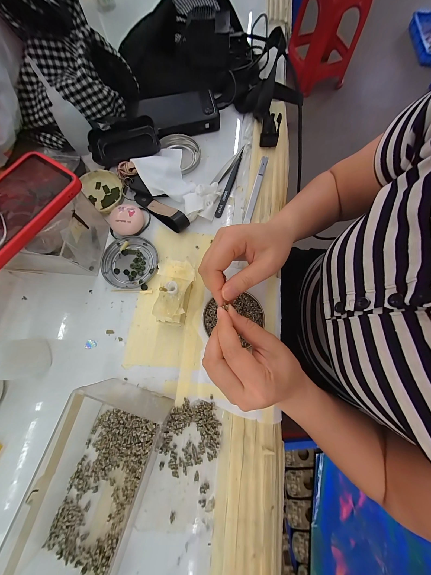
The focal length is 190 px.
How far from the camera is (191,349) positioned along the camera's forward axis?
256mm

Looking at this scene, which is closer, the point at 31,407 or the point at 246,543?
the point at 246,543

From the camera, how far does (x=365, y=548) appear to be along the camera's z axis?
1.350 feet

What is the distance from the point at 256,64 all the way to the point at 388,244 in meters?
0.41

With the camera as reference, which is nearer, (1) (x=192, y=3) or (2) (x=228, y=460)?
(2) (x=228, y=460)

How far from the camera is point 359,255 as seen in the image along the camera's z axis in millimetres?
205

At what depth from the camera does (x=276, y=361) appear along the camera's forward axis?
0.18 m

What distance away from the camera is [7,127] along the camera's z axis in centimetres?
27.2

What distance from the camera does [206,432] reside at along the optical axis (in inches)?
8.93

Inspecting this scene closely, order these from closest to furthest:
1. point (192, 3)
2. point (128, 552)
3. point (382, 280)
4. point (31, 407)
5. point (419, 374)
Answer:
point (419, 374)
point (382, 280)
point (128, 552)
point (31, 407)
point (192, 3)

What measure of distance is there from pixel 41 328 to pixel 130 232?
0.18 meters

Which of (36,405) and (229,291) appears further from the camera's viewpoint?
(36,405)

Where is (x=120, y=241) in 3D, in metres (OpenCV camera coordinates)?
(-0.144, -0.070, 0.291)

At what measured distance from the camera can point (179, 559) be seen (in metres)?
0.20

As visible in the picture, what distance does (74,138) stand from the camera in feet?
1.03

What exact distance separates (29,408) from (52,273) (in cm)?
17.5

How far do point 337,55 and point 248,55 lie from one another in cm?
212.1

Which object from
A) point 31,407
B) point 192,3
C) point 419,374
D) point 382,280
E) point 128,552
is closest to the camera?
point 419,374

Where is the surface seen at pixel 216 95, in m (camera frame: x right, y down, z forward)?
(0.001, -0.370, 0.371)

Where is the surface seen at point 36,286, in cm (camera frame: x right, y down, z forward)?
(-25.7, -0.1, 27.8)

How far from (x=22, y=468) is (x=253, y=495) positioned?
264mm

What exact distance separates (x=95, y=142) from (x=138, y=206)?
0.436ft

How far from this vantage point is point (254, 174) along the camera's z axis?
32.2cm
